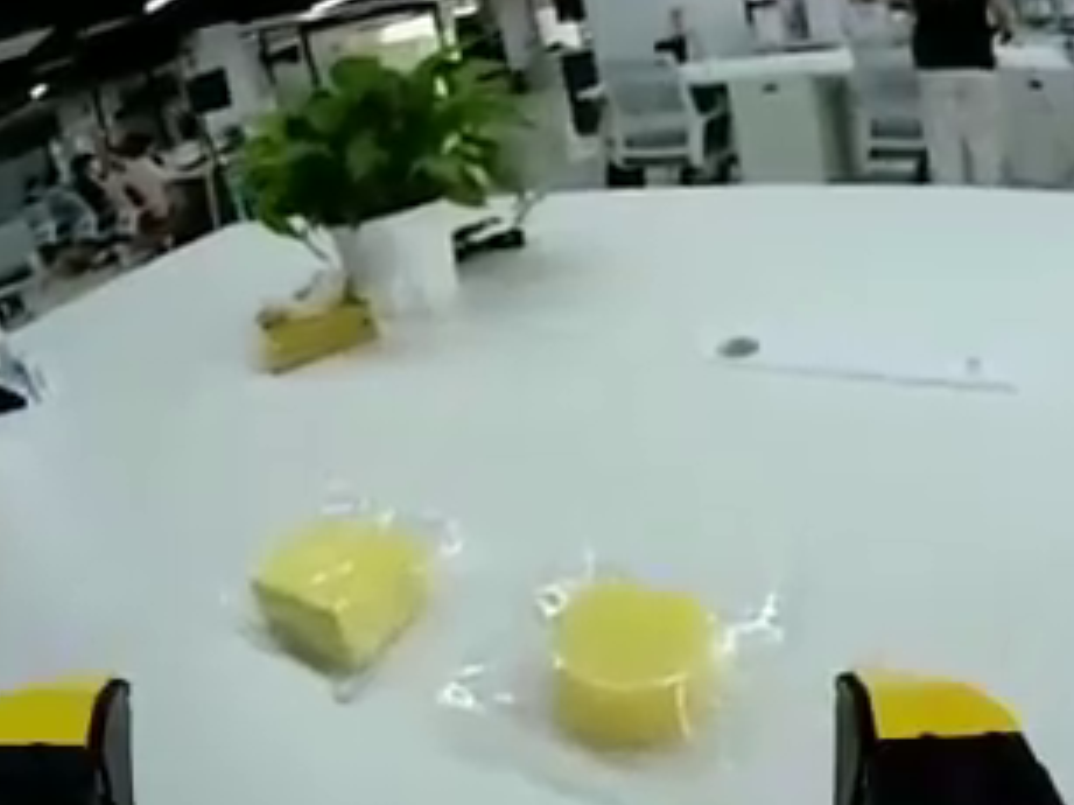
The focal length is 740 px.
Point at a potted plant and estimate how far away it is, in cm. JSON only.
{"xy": [362, 166], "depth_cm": 76.4}
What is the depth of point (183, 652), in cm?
42.4
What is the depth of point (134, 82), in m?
5.086
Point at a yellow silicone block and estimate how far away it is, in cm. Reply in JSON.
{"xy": [634, 652], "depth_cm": 30.9}
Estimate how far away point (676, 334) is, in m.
0.690
